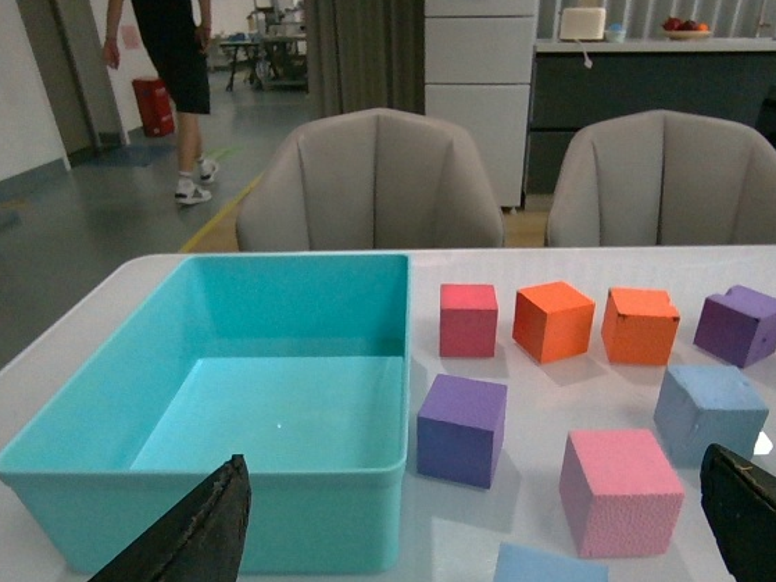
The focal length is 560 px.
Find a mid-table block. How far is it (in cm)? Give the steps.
Position in the image: (711, 414)
Endpoints: (654, 416), (766, 416)
Size in pixels = 766 − 654 = 112 px
Actual size ≈ 8.8 cm
Distance = focal length × actual size ÷ size in pixels = 560 × 8.8 ÷ 112 = 44.0 cm
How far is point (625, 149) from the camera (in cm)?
103.8
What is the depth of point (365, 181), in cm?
106.0
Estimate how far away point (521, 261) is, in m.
0.836
